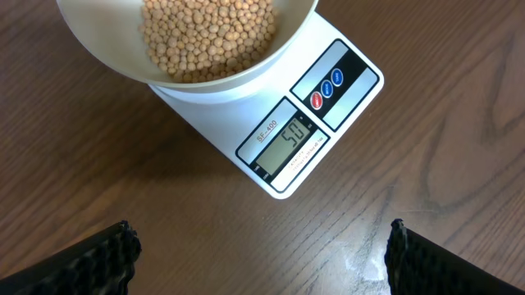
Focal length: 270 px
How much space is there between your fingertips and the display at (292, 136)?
15.2cm

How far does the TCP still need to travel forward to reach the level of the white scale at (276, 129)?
14.9cm

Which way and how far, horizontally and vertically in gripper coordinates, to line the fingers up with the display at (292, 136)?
2.5cm right, 2.4cm down

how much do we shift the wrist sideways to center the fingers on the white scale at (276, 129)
1.0cm right

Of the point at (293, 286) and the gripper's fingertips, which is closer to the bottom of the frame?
the point at (293, 286)

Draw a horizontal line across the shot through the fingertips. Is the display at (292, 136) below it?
no

